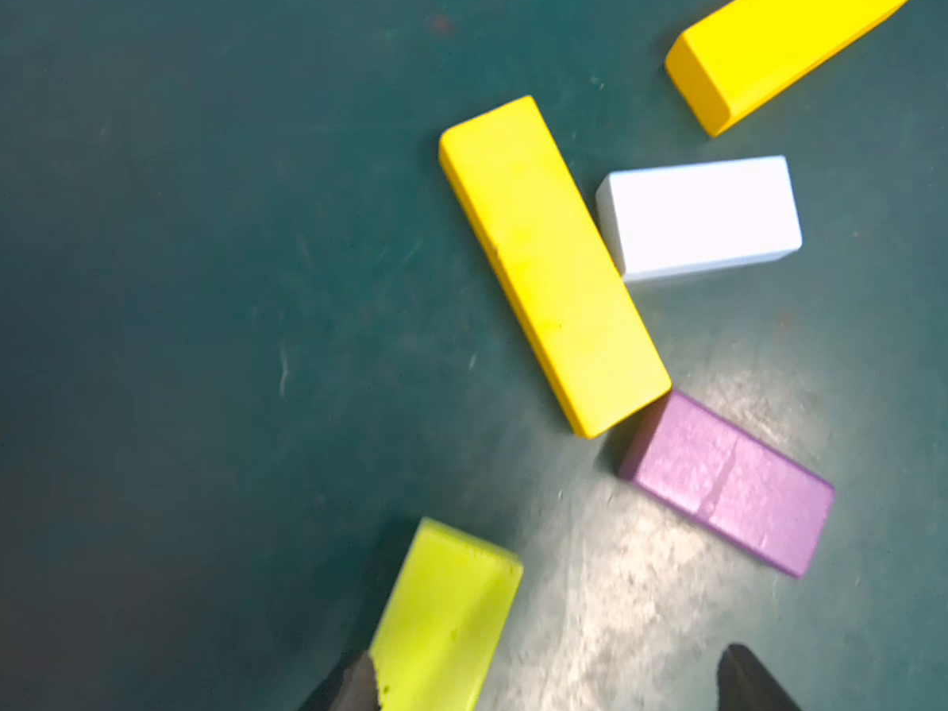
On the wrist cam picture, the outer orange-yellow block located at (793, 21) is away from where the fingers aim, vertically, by 0.097 metres up.
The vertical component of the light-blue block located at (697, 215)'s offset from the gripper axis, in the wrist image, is 0.048 metres up.
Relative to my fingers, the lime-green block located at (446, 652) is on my left.
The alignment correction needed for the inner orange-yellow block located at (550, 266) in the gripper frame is 0.001 metres right and 0.038 metres up.
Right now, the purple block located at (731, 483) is 0.079 metres from the gripper tips.
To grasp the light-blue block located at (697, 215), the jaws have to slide right.
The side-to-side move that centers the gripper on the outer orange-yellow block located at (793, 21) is 0.078 metres right.
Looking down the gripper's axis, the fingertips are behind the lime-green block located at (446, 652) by 0.023 metres.
